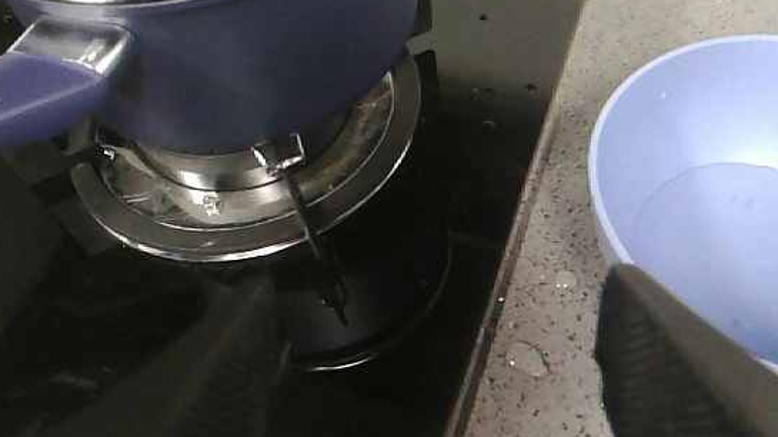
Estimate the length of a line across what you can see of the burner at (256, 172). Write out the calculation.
Real span ≈ 15.1 cm
Edges: (90, 211), (411, 136)
Span in the image = √((411 − 90)² + (211 − 136)²) = 330 px
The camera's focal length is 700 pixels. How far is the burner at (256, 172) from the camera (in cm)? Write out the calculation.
Distance = focal length × real span / span in the image = 700 × 15.1 / 330 = 32.0 cm
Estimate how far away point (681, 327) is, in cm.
9.1
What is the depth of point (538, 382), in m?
0.274
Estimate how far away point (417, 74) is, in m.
0.367
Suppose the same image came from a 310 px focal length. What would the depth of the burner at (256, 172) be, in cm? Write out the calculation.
Distance = focal length × real span / span in the image = 310 × 15.1 / 330 = 14.2 cm
